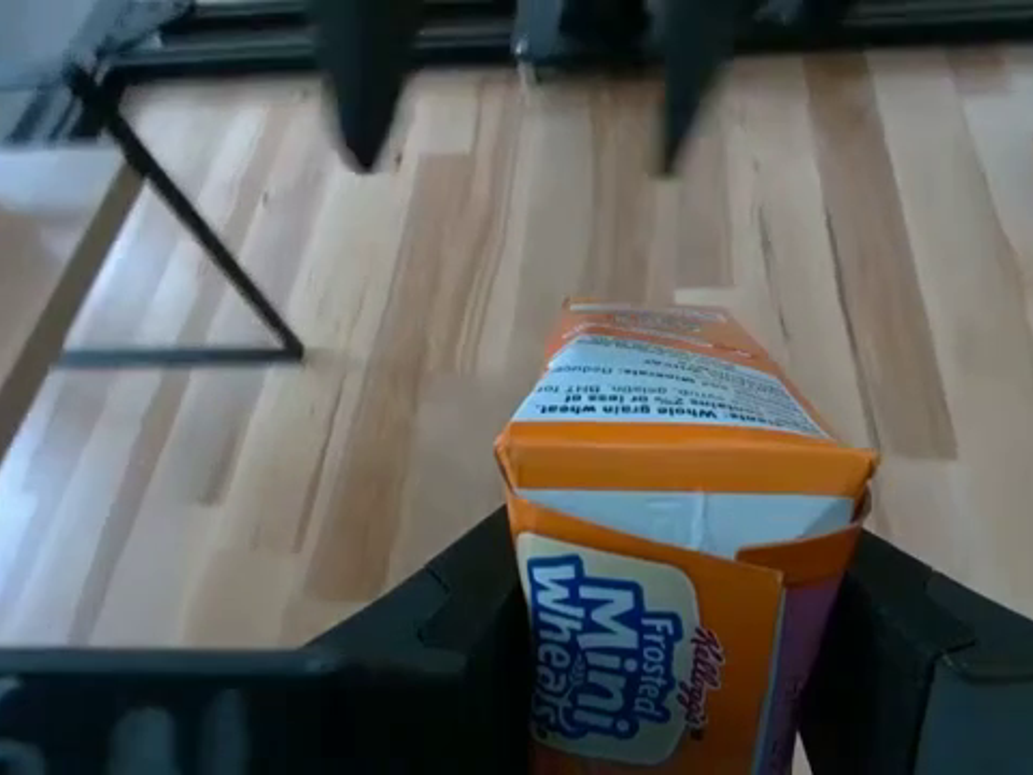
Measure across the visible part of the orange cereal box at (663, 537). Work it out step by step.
Physical size ≈ 3.4 cm
Edge pixels: (515, 537), (857, 537)
Size in the image = 857 - 515 = 342 px
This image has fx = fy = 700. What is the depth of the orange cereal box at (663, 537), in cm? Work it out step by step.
Depth = focal length · physical size / size in the image = 700 · 3.4 / 342 = 7.0 cm
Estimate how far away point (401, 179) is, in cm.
45.0
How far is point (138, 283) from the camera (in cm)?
42.4
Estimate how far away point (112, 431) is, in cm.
37.1
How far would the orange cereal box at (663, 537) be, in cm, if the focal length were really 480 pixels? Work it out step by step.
Depth = focal length · physical size / size in the image = 480 · 3.4 / 342 = 4.8 cm
